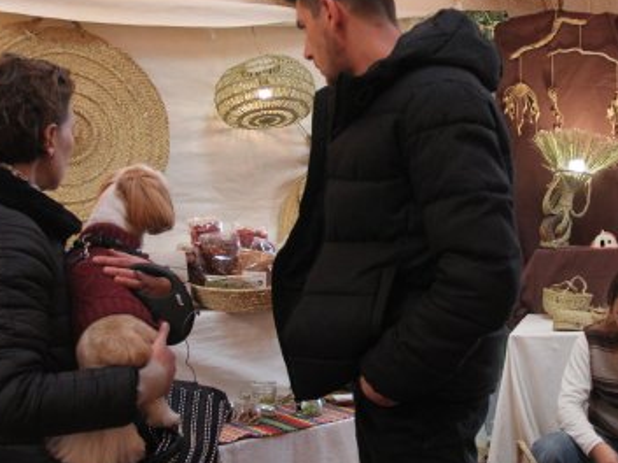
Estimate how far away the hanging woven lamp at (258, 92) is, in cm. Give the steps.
Edges: (213, 92), (315, 92)
Physical span ≈ 38.3 cm
Span in the image = 315 − 213 = 102 px
Focal length ≈ 940 px
Distance from the camera = focal length × physical span ÷ span in the image = 940 × 38.3 ÷ 102 = 353.0 cm
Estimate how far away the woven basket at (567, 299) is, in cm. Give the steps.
Edges: (541, 305), (593, 295)
Physical span ≈ 20.3 cm
Span in the image = √((593 − 541)² + (305 − 295)²) = 53 px
Distance from the camera = focal length × physical span ÷ span in the image = 940 × 20.3 ÷ 53 = 360.0 cm
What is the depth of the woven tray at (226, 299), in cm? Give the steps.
Edges: (193, 297), (271, 298)
Physical span ≈ 23.4 cm
Span in the image = √((271 − 193)² + (298 − 297)²) = 78 px
Distance from the camera = focal length × physical span ÷ span in the image = 940 × 23.4 ÷ 78 = 282.0 cm
